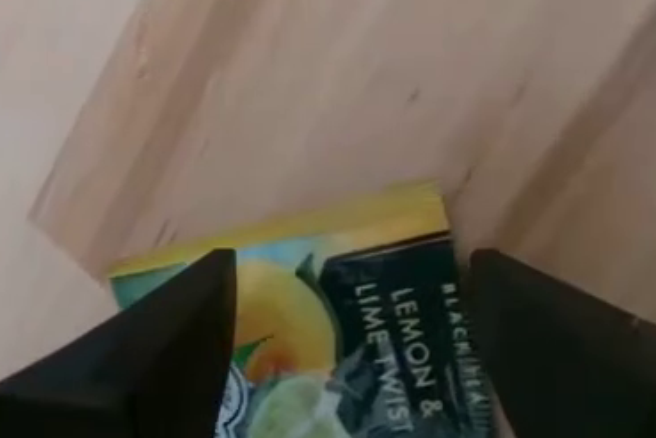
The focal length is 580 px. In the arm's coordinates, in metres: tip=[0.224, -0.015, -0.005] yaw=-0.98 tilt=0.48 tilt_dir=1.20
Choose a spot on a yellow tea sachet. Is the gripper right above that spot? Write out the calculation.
Yellow tea sachet: pixel (328, 342)
Where the gripper would land: (361, 276)
Gap right in the image: about -0.008 m
Gap up in the image: about -0.013 m
Image right, in the arm's axes = (cos(yaw), sin(yaw)) = (cos(-0.98), sin(-0.98)) = (0.557, -0.830)
Image up, in the arm's axes = (-sin(yaw), cos(yaw)) = (0.830, 0.557)
Move = gap right * image right + gap up * image up = -0.008 * (0.557, -0.830) + (-0.013) * (0.830, 0.557) = (-0.015, -0.001) m
Target = tip + move = (0.224, -0.015) + (-0.015, -0.001) = (0.209, -0.016) m
Length of the move = sqrt((-0.015)^2 + (-0.001)^2) = 0.015 m
Lined up (within 0.02 m)? 0.015 < 0.02, so yes
